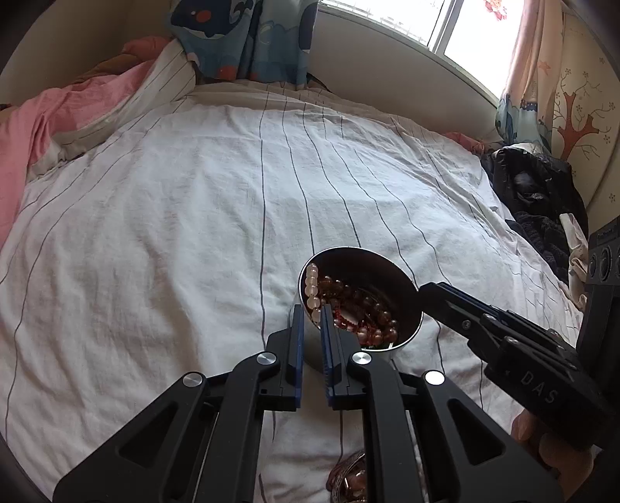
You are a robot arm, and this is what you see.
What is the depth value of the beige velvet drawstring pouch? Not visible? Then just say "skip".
skip
Can you measure the spot at (x=229, y=118) to the round metal tin located at (x=405, y=284)? Not visible? Then just say "skip".
About 20.4 in
I'd like the distance from the camera to the spot at (x=266, y=212).
About 10.0 in
